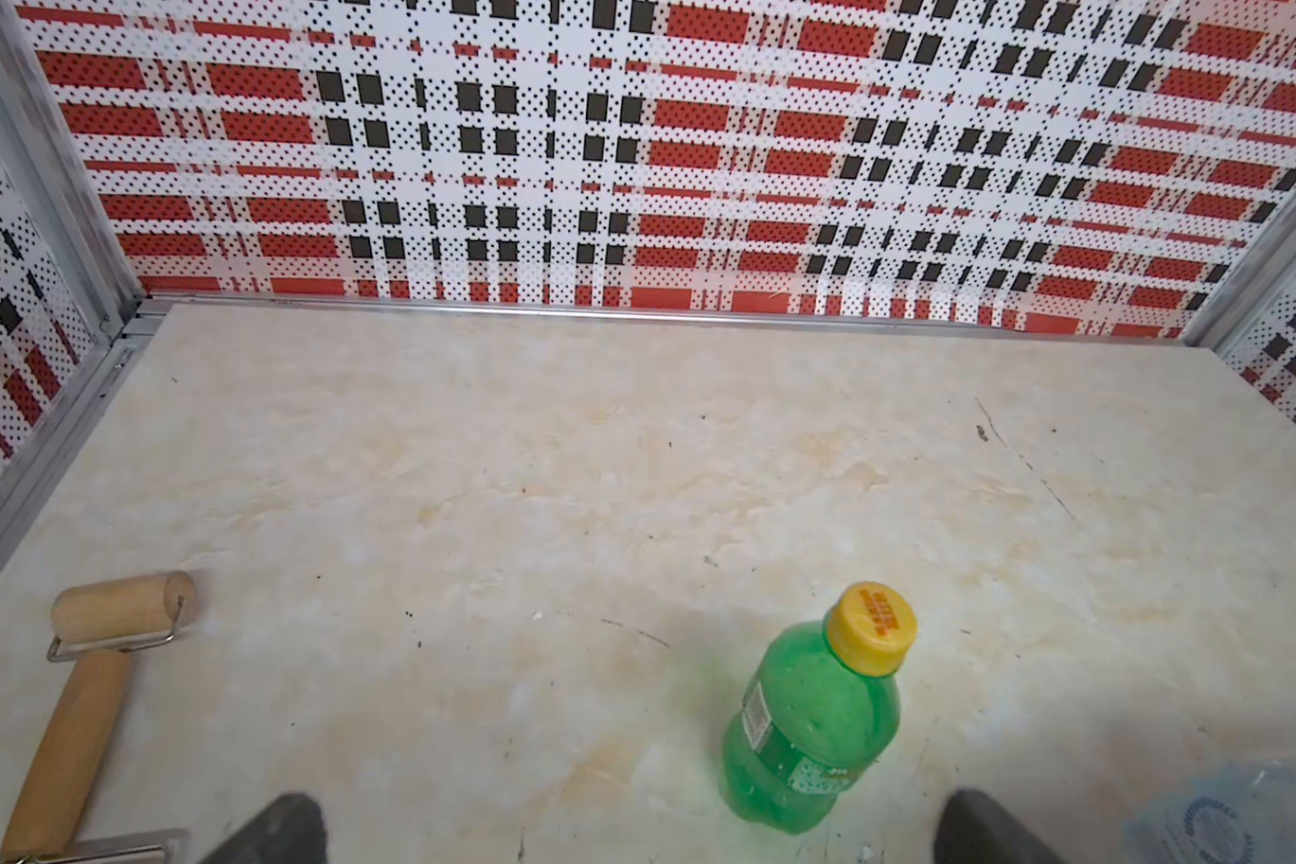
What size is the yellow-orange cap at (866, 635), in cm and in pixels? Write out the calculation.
True size ≈ 3.3 cm
Endpoints: (846, 666), (896, 592)
Size in pixels = √((896 − 846)² + (666 − 592)²) = 89 px
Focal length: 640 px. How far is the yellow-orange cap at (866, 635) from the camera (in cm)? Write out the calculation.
Depth = focal length × true size / size in pixels = 640 × 3.3 / 89 = 23.7 cm
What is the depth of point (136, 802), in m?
0.311
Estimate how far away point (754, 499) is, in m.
0.495
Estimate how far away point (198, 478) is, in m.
0.448
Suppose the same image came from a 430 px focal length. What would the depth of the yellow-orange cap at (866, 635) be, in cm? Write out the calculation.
Depth = focal length × true size / size in pixels = 430 × 3.3 / 89 = 15.9 cm
